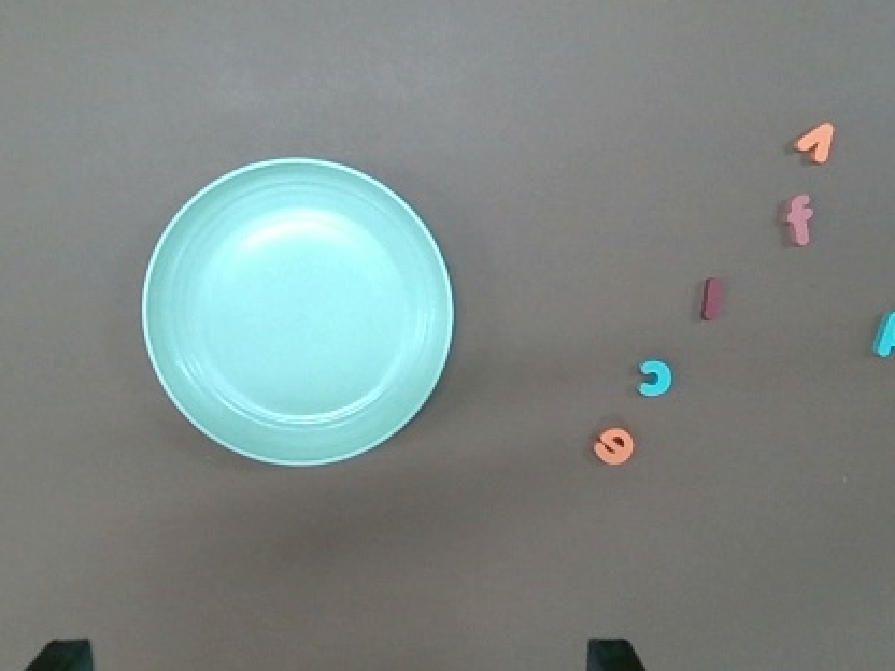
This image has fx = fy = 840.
Q: distance from camera to the green plate?
A: 21.6in
Q: Is the green plate more than 4in wide, edge to edge? Answer yes or no.
A: yes
